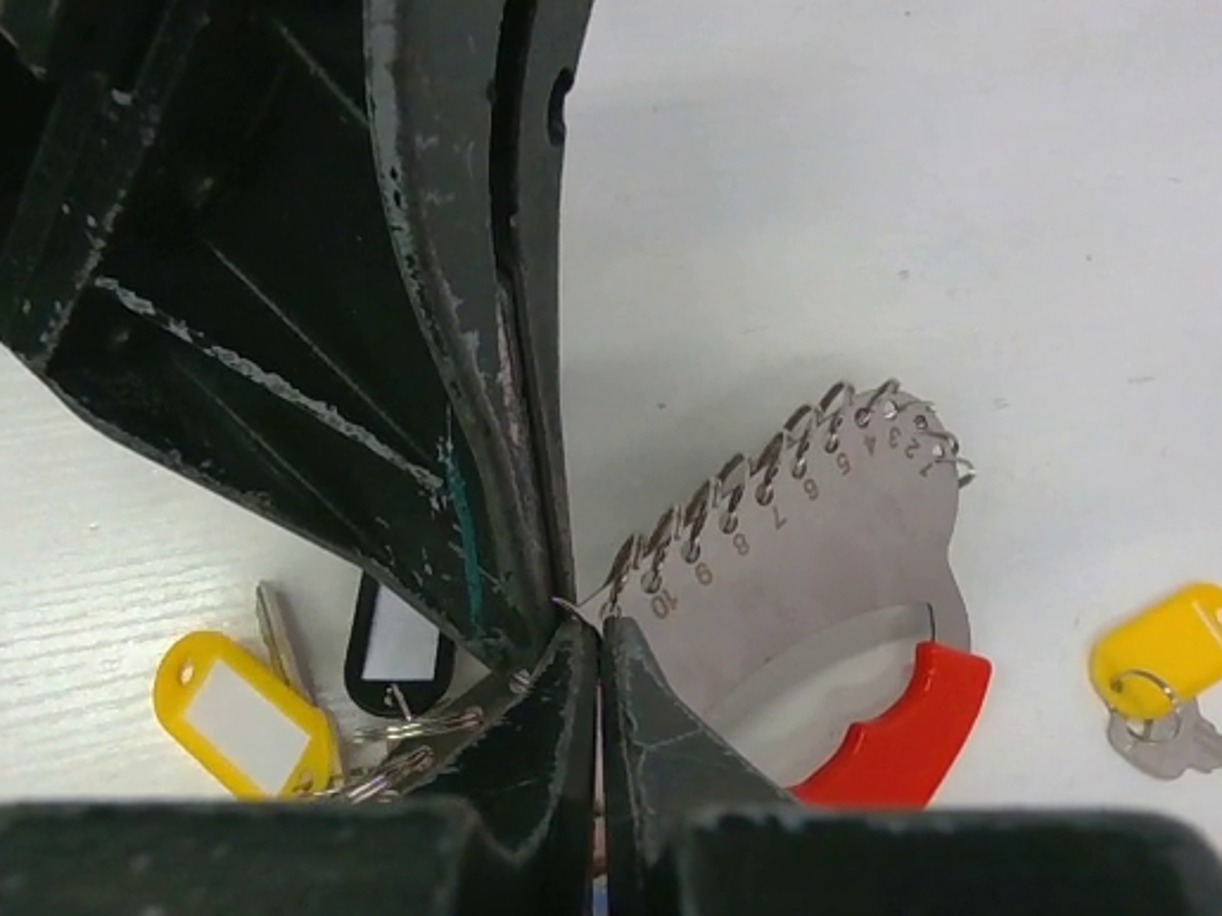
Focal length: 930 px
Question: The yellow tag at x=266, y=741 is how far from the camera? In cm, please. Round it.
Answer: roughly 19 centimeters

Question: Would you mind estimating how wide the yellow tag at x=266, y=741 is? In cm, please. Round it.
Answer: roughly 2 centimeters

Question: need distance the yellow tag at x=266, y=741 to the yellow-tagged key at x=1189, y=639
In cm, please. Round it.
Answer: roughly 21 centimeters

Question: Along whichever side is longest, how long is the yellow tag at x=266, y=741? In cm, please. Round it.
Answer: roughly 4 centimeters

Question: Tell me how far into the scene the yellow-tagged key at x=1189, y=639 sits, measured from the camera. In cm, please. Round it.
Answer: roughly 22 centimeters

